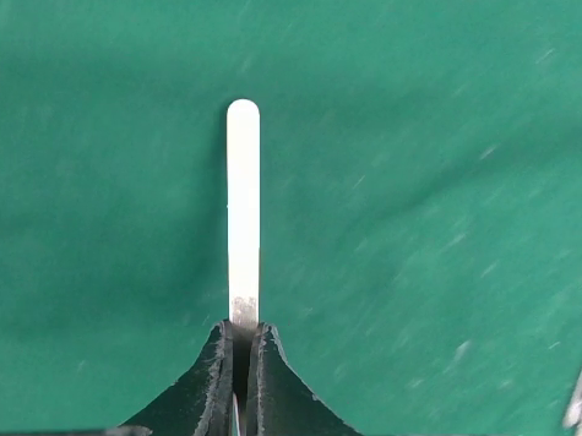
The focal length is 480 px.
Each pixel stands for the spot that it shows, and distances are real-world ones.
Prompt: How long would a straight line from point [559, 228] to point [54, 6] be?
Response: Around 20.4 cm.

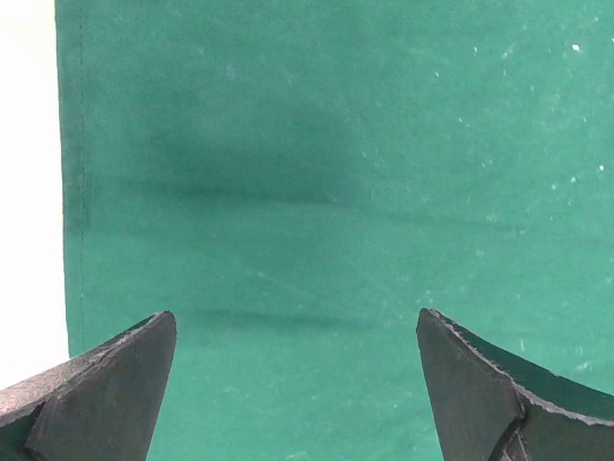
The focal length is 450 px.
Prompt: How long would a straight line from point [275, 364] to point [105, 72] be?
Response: Around 15.1 cm.

